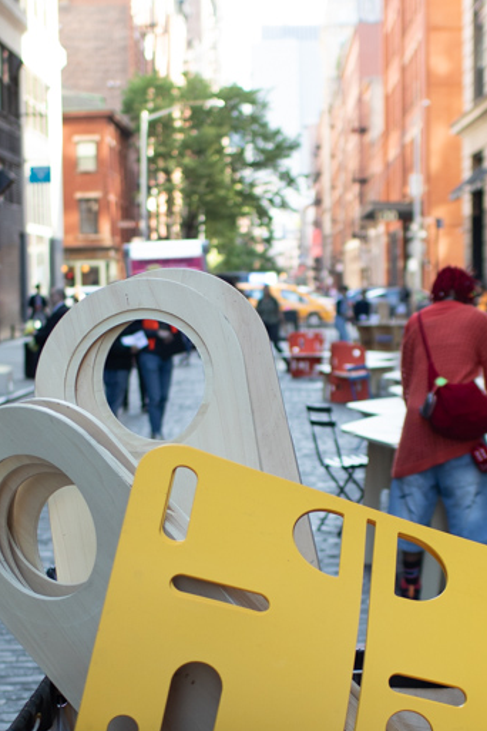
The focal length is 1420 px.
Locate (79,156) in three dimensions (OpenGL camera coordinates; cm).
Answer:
(-876, 1108, -7761)

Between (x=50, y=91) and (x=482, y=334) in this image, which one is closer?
(x=482, y=334)

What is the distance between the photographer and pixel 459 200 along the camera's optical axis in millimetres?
65836

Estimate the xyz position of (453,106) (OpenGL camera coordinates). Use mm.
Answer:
(10258, 12552, -70657)

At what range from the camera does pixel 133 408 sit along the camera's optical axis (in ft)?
73.3

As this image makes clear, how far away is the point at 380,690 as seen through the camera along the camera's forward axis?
2597mm

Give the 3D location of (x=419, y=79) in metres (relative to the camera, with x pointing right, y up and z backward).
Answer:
(8.82, 14.23, -72.68)

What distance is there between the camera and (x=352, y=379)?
68.7 ft

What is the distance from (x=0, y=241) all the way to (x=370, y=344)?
15.9 metres

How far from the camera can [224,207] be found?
79.6 meters

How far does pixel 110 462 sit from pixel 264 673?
546mm

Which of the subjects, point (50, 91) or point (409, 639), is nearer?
point (409, 639)

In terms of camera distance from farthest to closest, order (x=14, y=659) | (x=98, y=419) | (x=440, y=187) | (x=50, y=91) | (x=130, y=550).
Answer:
(x=440, y=187), (x=50, y=91), (x=14, y=659), (x=98, y=419), (x=130, y=550)

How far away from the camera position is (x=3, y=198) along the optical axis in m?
45.6

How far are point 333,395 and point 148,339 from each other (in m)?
4.22

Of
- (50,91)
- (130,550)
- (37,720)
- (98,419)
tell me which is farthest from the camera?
(50,91)

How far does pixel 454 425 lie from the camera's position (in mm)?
7629

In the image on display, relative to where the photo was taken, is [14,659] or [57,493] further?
[14,659]

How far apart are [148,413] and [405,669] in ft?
50.5

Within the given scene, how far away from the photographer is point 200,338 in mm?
3664

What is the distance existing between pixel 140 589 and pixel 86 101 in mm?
78142

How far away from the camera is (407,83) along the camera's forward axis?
78.8m

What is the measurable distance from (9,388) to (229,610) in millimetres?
23643
